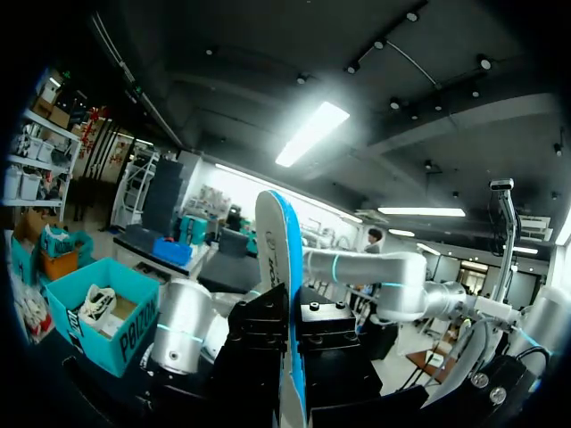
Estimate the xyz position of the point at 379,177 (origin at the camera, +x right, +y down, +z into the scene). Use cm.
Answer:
(176.7, -81.6, 340.0)

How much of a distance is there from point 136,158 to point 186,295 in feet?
13.561

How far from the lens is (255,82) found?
2074mm

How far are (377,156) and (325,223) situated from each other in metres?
2.551

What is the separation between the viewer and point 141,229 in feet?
4.726

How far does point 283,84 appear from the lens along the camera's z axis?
2.016 metres

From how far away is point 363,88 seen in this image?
1.677m

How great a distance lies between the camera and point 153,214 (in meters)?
1.473

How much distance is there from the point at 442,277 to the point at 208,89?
7.023m

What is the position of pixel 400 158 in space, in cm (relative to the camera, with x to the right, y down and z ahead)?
(185.0, -102.6, 268.9)

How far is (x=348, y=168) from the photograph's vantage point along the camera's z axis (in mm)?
3600

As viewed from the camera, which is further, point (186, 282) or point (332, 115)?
point (332, 115)

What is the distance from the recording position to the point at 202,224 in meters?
1.872

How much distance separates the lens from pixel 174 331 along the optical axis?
0.822ft

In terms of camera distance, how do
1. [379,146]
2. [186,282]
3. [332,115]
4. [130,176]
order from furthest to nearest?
[130,176], [379,146], [332,115], [186,282]

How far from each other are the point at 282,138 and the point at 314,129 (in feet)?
5.053

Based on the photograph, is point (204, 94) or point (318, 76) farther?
point (204, 94)
